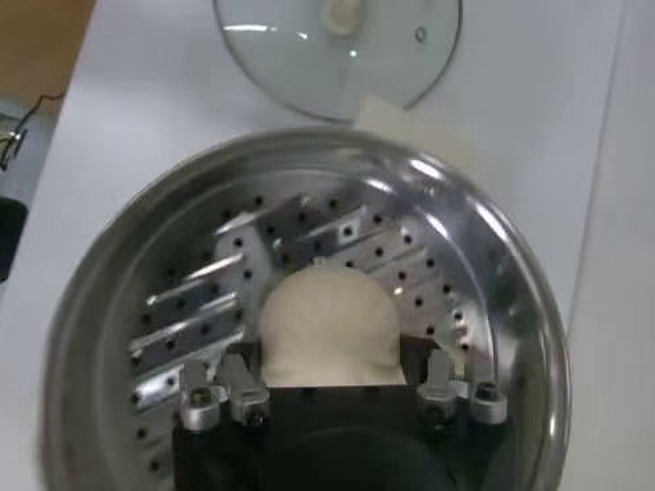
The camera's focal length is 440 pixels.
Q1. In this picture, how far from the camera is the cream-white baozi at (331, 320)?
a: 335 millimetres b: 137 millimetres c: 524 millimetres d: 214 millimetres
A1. d

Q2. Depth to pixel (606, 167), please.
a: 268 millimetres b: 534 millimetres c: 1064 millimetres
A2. b

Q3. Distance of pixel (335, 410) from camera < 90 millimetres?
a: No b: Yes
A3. a

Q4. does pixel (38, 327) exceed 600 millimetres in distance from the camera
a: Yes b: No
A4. b

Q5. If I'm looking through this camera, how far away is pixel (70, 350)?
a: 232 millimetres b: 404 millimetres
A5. a

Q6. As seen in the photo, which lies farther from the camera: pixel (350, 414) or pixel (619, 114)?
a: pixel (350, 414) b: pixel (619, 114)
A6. b

